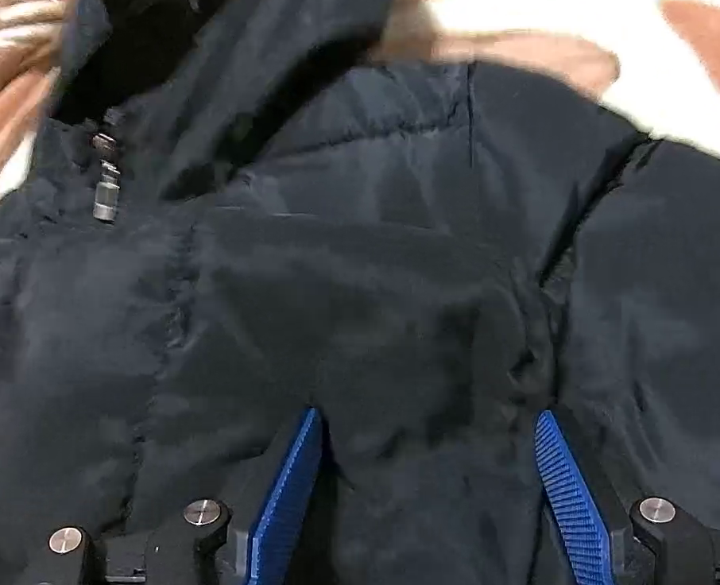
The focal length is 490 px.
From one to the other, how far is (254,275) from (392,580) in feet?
0.283

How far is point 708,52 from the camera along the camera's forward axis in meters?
0.190

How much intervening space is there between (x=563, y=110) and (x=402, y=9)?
0.635ft

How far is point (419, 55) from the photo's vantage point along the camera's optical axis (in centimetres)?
24.9

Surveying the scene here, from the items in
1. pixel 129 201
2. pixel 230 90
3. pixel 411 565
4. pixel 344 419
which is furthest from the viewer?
pixel 129 201

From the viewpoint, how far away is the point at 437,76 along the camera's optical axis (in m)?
0.166

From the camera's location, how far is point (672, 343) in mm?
100

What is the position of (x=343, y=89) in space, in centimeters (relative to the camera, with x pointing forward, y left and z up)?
(17.6, 0.8, 7.7)

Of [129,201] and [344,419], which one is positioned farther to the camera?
[129,201]

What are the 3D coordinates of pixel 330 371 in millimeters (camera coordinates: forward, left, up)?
(122, 7, -20)

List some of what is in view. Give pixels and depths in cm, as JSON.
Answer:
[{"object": "dark hooded jacket", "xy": [398, 269], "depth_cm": 12.7}]

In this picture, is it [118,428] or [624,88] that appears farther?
[624,88]

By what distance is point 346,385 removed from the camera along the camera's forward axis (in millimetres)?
119

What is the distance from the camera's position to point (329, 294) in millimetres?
127

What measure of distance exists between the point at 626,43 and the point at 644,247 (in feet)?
0.553

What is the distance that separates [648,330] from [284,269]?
97mm

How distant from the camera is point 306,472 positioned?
0.099m

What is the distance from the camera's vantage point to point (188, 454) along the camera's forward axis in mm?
119
